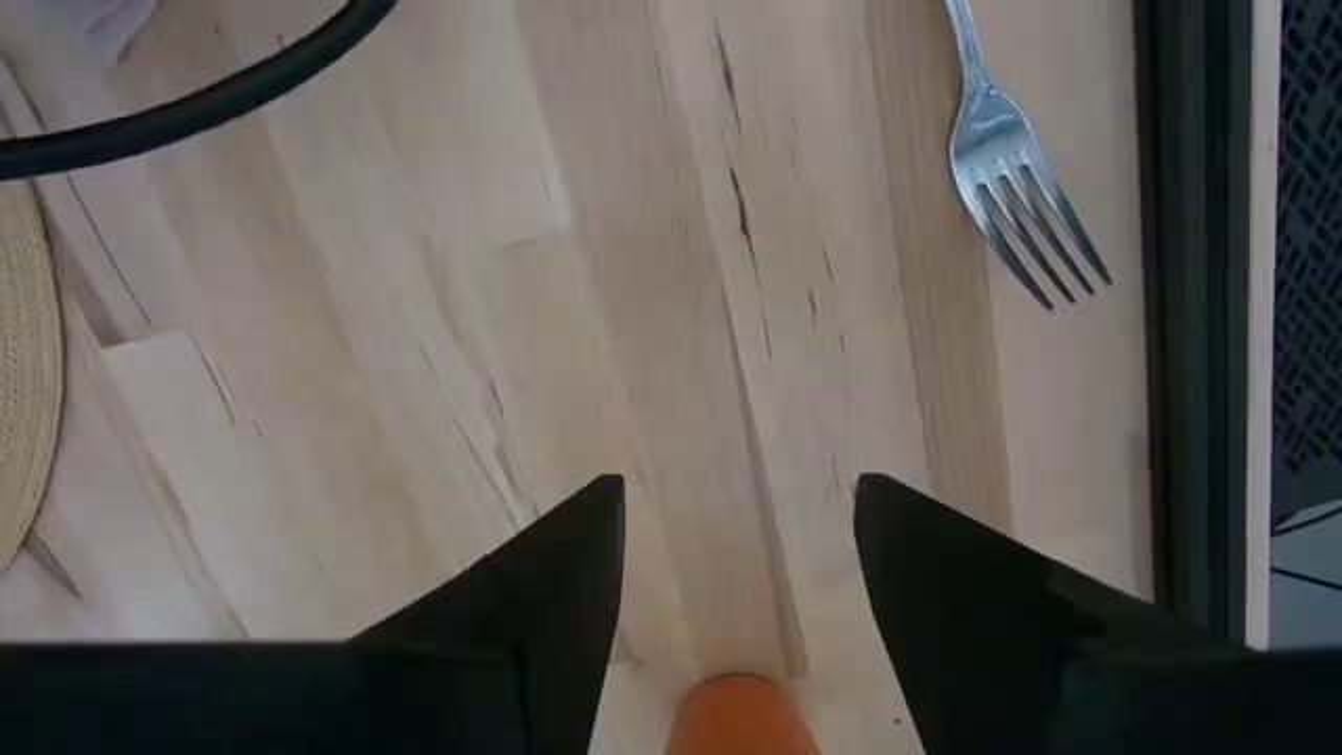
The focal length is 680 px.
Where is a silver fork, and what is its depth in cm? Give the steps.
Pixel: (1009, 187)
Opposite edges: (956, 180), (1036, 138)
Size in pixels = √((1036 - 956)² + (180 - 138)²) = 90 px
True size ≈ 2.8 cm
Distance = focal length · true size / size in pixels = 680 · 2.8 / 90 = 21.2 cm
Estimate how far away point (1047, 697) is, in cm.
6.0
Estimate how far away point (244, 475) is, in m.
0.25
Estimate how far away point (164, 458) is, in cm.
25.1
